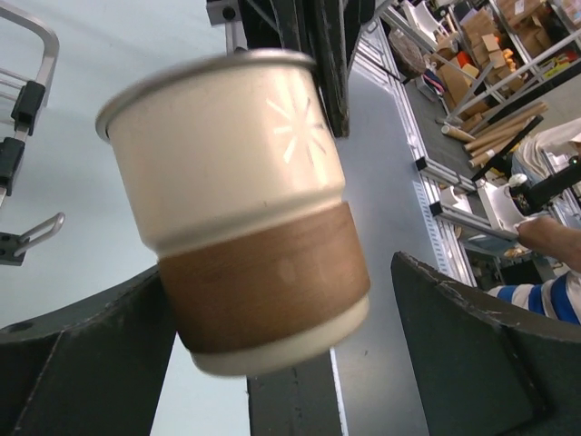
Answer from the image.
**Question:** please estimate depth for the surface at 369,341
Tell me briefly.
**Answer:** That's 50 cm.

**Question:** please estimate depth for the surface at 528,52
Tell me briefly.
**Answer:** That's 385 cm.

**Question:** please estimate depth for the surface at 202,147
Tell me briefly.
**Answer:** That's 9 cm.

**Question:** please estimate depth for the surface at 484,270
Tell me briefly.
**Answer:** That's 279 cm.

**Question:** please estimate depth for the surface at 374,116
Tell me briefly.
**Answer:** That's 82 cm.

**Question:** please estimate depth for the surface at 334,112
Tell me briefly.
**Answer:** That's 12 cm.

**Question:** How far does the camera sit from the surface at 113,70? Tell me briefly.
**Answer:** Roughly 41 cm from the viewpoint.

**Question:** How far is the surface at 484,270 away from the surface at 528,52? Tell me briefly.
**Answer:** Approximately 270 cm.

